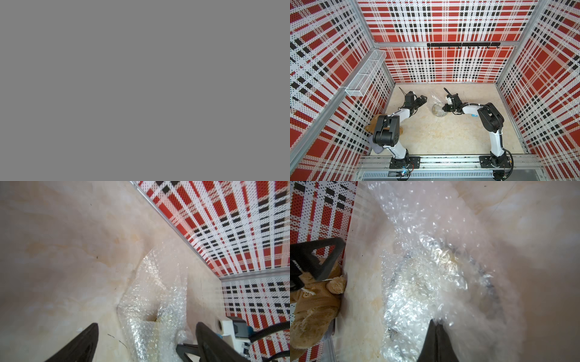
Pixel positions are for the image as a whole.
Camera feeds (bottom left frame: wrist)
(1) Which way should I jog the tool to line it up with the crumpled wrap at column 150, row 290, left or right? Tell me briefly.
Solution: Should be right.
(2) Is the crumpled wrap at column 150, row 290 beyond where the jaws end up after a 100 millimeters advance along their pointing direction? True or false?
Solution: True.
